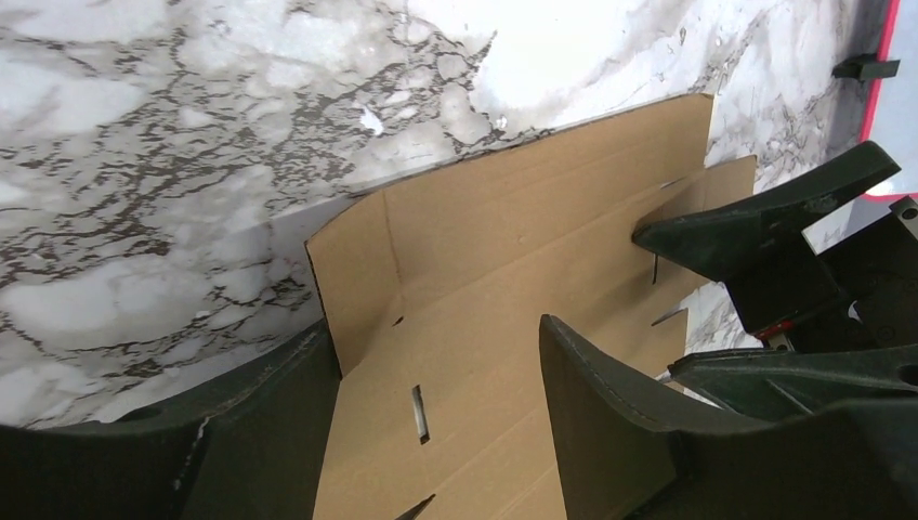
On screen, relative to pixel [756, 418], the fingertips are higher.
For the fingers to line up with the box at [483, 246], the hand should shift 0.015 m to the right.
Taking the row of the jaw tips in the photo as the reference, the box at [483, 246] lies above it.
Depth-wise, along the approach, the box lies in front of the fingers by 0.044 m.
